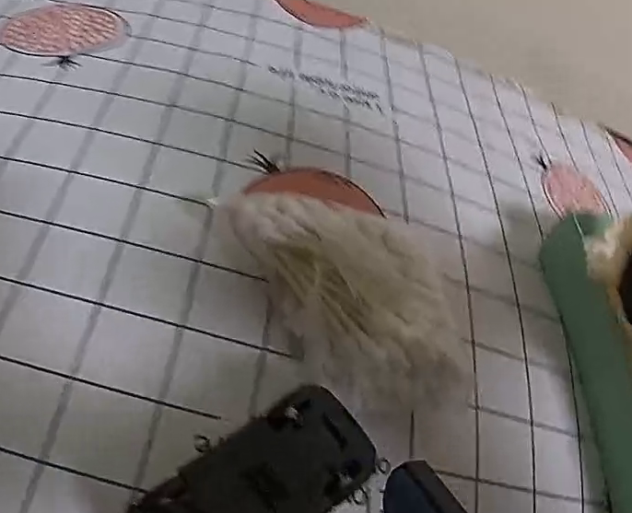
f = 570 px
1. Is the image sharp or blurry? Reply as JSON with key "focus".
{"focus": "blurry"}
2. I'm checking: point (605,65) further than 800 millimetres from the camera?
no
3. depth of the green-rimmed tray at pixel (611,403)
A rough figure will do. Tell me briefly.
From the lens, the green-rimmed tray at pixel (611,403) is about 219 millimetres away.
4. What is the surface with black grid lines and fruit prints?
A white patterned tablecloth or mat
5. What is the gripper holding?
Nothing visible
